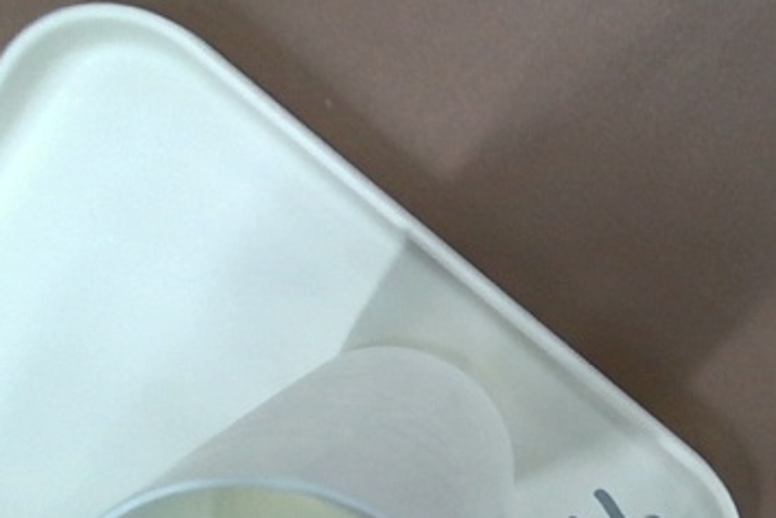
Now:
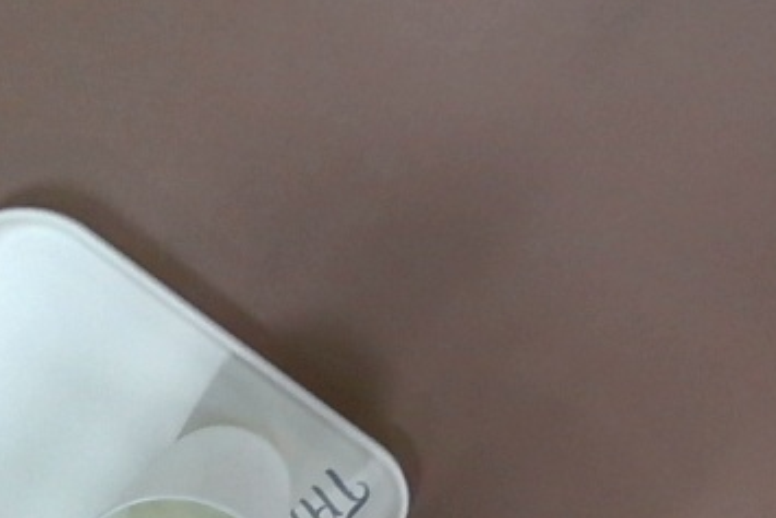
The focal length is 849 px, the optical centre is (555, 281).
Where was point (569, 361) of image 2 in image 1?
out of view
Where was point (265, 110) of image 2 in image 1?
out of view
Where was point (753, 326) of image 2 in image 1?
out of view
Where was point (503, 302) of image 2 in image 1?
out of view
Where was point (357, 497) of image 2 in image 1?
out of view
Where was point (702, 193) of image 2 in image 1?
out of view
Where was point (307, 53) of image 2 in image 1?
out of view
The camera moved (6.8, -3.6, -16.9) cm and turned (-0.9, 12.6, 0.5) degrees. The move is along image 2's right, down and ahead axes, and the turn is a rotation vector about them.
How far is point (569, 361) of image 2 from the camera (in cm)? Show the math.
Match in image 1: out of view, so can't triangulate
Depth by eye ≈ 39.5 cm
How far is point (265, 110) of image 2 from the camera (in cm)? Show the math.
Match in image 1: out of view, so can't triangulate
Depth by eye ≈ 34.6 cm
